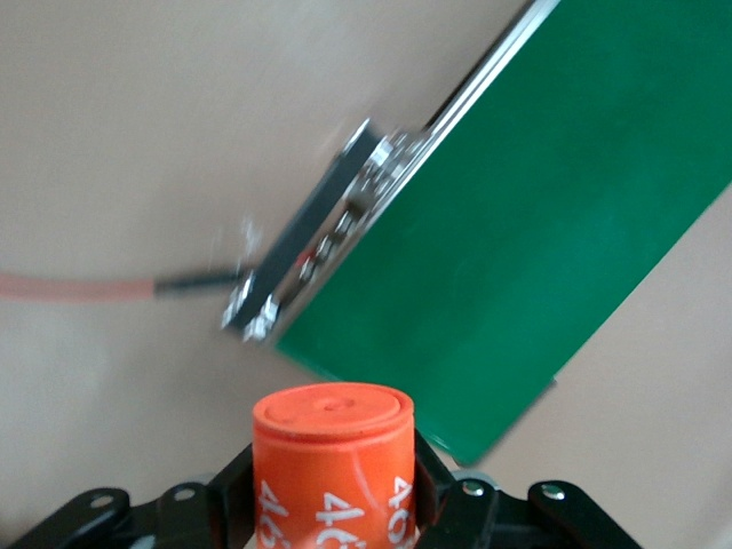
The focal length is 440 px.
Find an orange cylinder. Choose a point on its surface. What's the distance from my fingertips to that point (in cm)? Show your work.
Where the fingertips would meet: pixel (341, 447), depth ~ 16.4 cm
Orange cylinder: pixel (334, 443), depth ~ 10.2 cm
Forward = object depth - fingertip depth = 10.2 - 16.4 = -6.2 cm
Right of the fingertips ~ 0.2 cm
Down from the fingertips ~ -2.5 cm
Distance = sqrt(forward**2 + right**2 + down**2) = sqrt((-6.2)**2 + 0.2**2 + (-2.5)**2) = 6.7 cm
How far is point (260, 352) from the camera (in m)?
0.29
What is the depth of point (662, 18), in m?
0.21
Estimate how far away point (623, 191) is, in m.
0.23
